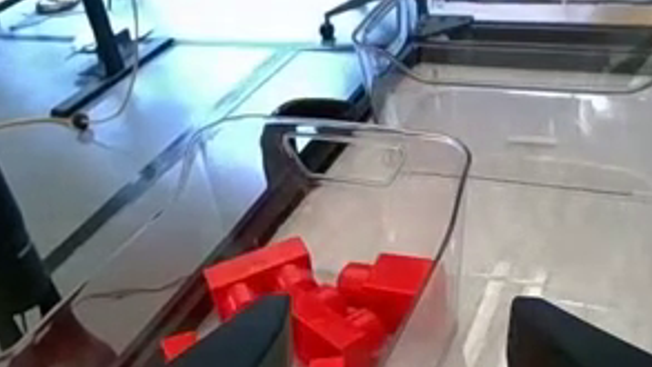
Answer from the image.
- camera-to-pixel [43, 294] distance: 1.47 metres.
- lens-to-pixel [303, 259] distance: 0.42 metres.
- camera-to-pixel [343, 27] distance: 3.16 metres.
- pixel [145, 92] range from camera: 2.89 metres.
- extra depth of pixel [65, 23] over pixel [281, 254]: 3.13 metres.
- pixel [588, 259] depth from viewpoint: 0.45 metres.
